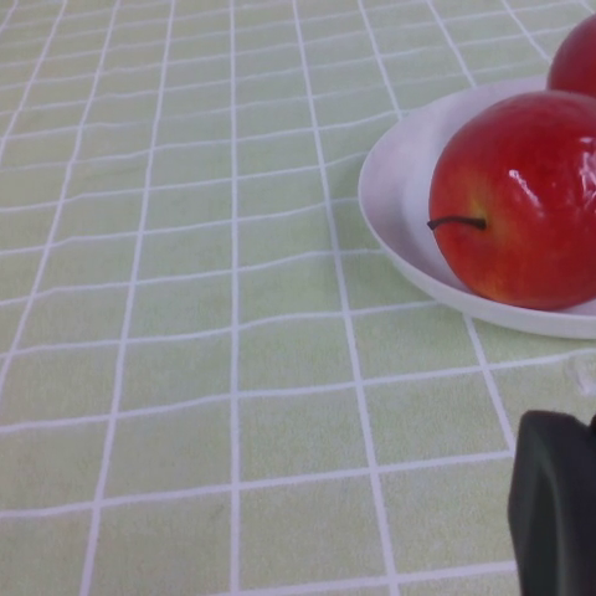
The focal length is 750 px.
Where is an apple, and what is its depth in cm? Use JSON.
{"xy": [550, 186], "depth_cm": 25.0}
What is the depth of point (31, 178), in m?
0.446
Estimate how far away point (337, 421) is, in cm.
27.6
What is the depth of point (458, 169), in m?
0.276
